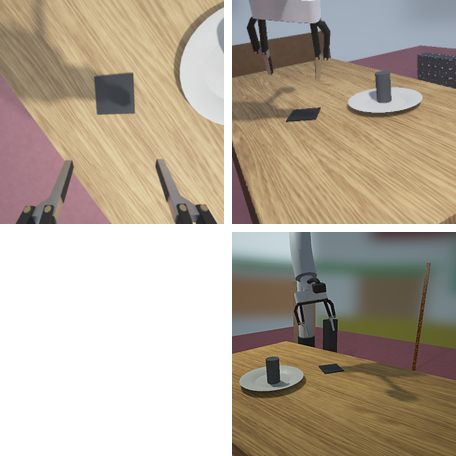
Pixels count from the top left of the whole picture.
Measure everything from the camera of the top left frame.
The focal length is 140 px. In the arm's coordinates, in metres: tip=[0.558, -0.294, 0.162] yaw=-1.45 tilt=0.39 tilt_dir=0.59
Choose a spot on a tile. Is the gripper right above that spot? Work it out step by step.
Tile: pixel (115, 94)
Where the gripper would land: (124, 132)
Error right in the image ≈ -0.017 m
Error up in the image ≈ 0.068 m
Image right, in the arm's axes = (cos(yaw), sin(yaw)) = (cos(-1.45), sin(-1.45)) = (0.121, -0.993)
Image up, in the arm's axes = (-sin(yaw), cos(yaw)) = (0.993, 0.121)
Move = error right · image right + error up · image up = -0.017 · (0.121, -0.993) + 0.068 · (0.993, 0.121) = (0.065, 0.025) m
New position = tip + move = (0.558, -0.294) + (0.065, 0.025) = (0.623, -0.269) m
Length of the move = √(0.065² + 0.025²) = 0.070 m
Lined up (within 0.02 m)? 0.070 ≥ 0.02, so no
